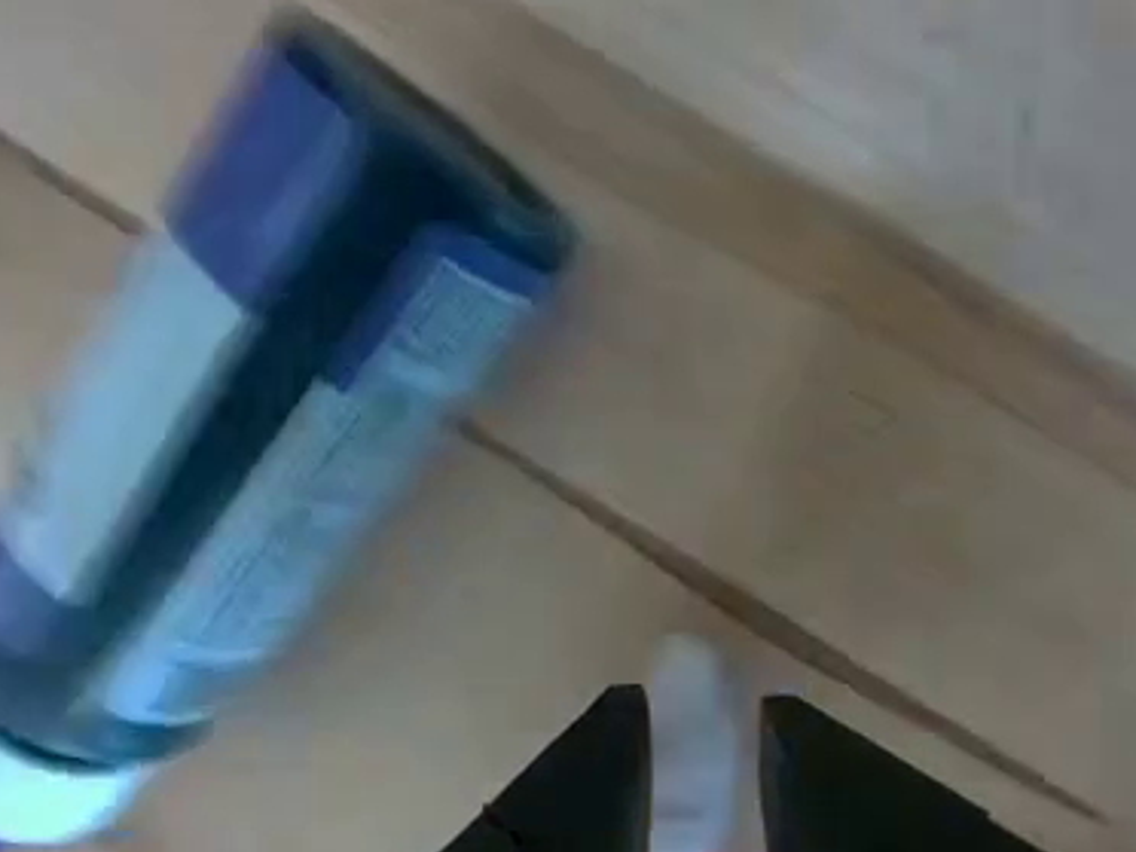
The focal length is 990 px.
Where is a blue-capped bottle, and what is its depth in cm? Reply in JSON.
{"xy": [224, 459], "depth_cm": 9.4}
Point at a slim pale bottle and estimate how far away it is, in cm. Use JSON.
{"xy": [679, 810], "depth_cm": 13.4}
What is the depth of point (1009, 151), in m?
0.108
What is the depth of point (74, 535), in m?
0.096
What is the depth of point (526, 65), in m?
0.116
